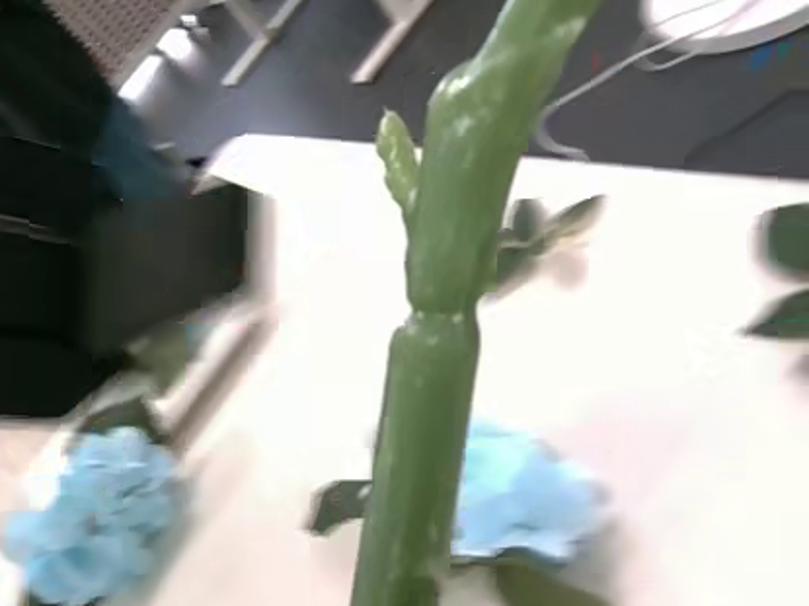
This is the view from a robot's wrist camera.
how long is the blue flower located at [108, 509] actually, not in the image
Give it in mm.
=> 170 mm, roughly.
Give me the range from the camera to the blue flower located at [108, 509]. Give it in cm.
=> Around 69.5 cm.
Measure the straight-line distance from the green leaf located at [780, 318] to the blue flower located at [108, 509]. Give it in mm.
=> Around 550 mm, point to point.
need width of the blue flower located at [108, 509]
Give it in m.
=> That'd be about 0.115 m.
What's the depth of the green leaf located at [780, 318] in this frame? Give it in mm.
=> 449 mm from the camera.
